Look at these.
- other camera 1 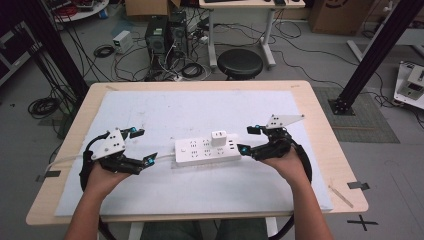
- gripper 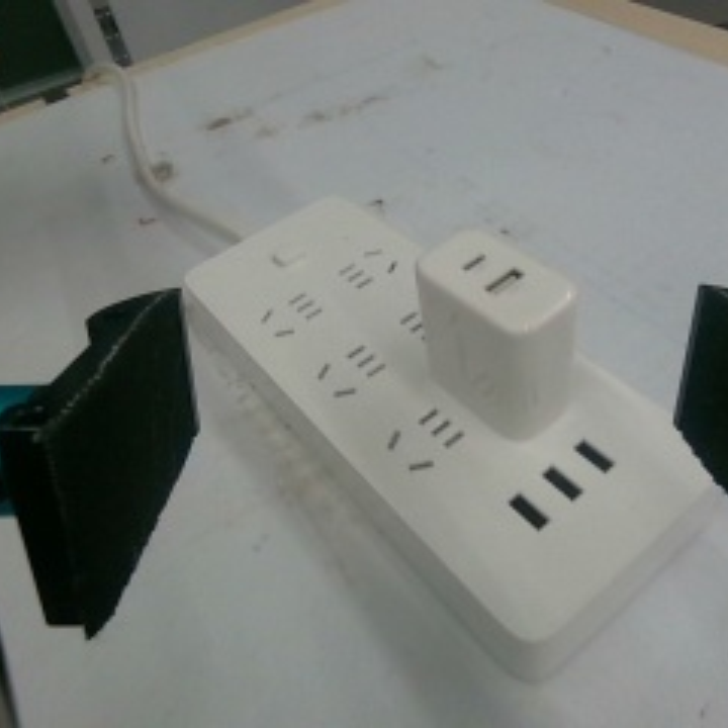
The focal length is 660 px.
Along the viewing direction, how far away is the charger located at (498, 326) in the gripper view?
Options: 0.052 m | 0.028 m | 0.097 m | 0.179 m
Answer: 0.179 m
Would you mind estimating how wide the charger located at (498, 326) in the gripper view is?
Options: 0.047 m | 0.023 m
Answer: 0.047 m
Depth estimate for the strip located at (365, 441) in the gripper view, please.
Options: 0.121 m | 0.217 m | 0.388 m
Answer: 0.217 m
